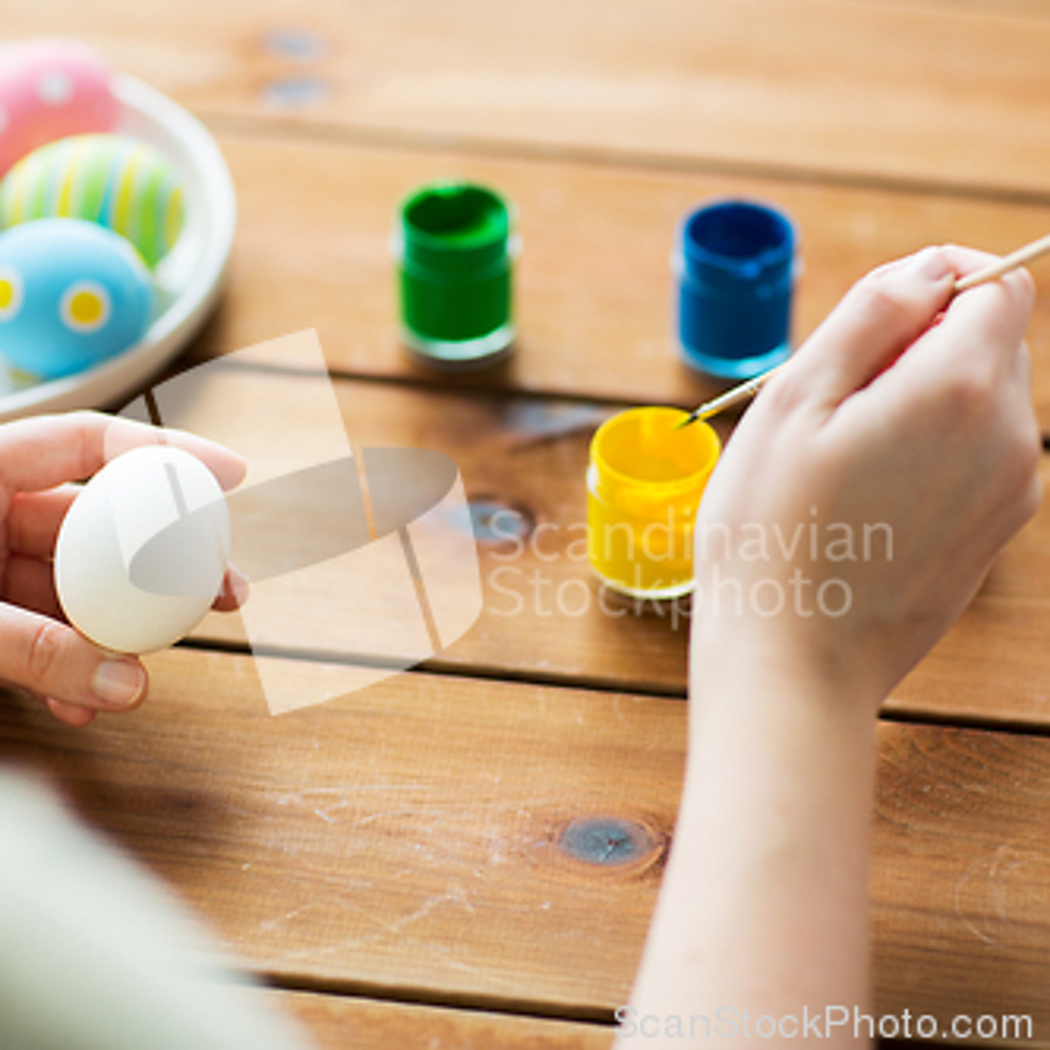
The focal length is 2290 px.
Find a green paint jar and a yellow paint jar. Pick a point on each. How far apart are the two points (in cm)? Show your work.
Green paint jar: at (455, 275), depth: about 66.7 cm
Yellow paint jar: at (647, 499), depth: about 59.6 cm
Gap in the image plane: about 8.3 cm
Depth gap = 66.7 - 59.6 = 7.1 cm
Total distance = sqrt(gap in the image plane^2 + depth gap^2) = sqrt(8.3^2 + 7.1^2) = 10.9 cm
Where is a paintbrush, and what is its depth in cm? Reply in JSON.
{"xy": [960, 285], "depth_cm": 52.2}
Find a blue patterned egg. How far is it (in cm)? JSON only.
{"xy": [58, 294], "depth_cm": 64.3}
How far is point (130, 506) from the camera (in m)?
0.55
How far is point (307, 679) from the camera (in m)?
0.60
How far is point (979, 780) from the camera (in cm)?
57.4
